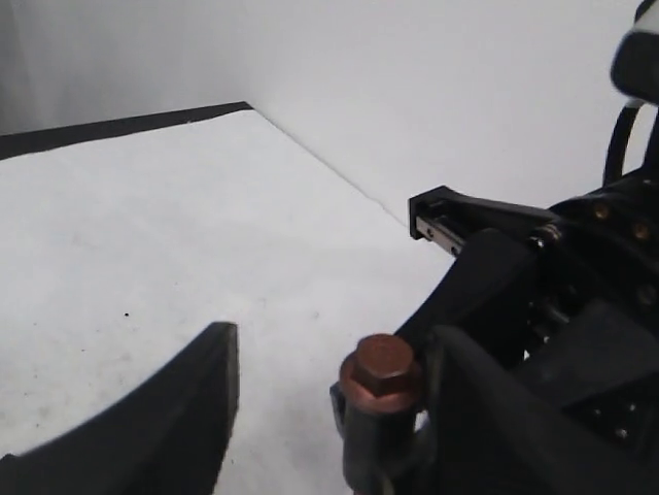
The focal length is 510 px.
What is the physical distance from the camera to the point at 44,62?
112.1cm

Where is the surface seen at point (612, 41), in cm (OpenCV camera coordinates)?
(31.5, -20.6, 57.5)

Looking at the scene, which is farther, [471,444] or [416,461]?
[416,461]

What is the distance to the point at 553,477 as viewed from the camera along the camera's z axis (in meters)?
0.062

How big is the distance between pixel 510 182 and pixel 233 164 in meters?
0.380

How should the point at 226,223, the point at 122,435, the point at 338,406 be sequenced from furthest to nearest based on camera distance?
the point at 226,223
the point at 338,406
the point at 122,435

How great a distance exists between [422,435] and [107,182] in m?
0.521

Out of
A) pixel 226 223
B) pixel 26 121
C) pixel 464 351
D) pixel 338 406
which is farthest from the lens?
pixel 26 121

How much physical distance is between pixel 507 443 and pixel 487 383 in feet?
0.051

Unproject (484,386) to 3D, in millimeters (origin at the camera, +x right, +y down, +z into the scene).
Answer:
(26, 28, 88)

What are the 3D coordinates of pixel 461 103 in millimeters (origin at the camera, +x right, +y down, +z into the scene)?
(178, -165, 692)

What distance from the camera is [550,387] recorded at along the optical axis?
0.385 feet

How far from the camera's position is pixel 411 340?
0.136 meters

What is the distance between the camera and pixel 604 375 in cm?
11.6

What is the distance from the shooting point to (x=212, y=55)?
0.877m

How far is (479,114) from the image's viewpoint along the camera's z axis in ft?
2.249

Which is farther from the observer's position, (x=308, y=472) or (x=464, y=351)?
(x=308, y=472)

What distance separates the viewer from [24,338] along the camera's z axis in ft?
1.278

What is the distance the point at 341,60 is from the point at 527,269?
0.665 meters

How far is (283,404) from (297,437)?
0.030 meters

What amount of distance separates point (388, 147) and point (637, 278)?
25.57 inches

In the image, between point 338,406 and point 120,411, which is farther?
point 338,406

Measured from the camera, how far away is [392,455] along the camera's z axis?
0.118m
